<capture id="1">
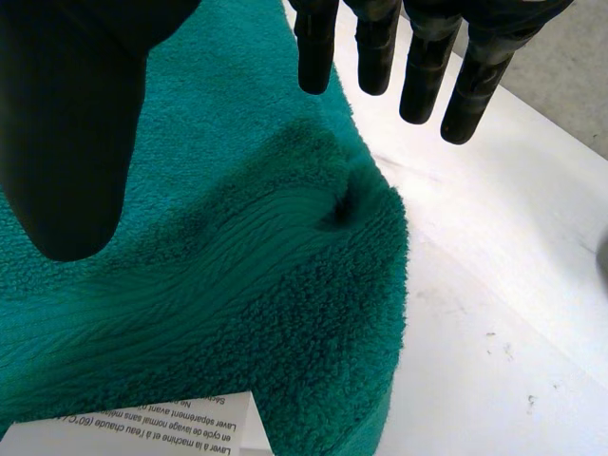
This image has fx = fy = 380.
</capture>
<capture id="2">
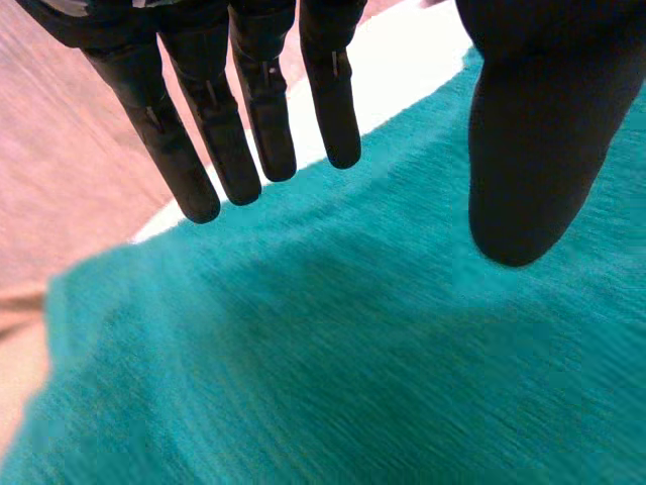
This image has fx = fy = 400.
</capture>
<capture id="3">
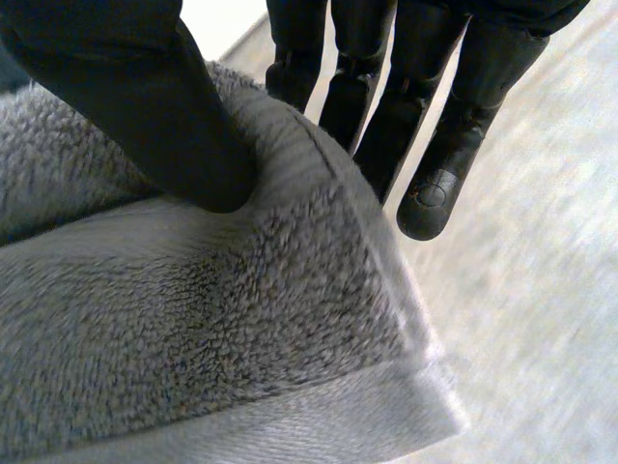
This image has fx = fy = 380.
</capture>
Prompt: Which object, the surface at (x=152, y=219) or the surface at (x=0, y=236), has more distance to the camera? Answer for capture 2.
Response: The surface at (x=152, y=219) is more distant.

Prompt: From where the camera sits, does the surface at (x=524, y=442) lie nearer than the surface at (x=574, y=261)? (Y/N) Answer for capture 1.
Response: Y.

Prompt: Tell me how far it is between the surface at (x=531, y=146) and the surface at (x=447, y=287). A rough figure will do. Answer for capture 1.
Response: Approximately 35 cm.

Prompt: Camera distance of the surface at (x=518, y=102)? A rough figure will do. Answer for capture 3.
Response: About 66 cm.

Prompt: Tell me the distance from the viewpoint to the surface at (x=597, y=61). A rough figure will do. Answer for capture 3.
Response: I'd estimate 62 cm.

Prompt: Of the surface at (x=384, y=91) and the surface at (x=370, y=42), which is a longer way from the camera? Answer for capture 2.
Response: Looks like the surface at (x=370, y=42).

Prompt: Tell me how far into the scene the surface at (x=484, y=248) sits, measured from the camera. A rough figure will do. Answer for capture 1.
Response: 26 cm, roughly.

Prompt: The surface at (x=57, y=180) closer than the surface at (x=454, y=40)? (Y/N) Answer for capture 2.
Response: N.

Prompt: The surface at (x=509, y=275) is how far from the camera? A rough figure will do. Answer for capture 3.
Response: Depth: 61 cm.

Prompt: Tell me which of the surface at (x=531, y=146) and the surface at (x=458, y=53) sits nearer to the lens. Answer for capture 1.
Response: Closer: the surface at (x=531, y=146)

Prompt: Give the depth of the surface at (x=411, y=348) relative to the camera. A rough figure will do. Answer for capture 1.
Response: 17 cm from the camera.

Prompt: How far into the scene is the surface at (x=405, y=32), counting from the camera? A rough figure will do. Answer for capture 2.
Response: About 59 cm.

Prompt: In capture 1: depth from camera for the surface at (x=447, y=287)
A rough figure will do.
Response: Close to 21 cm.

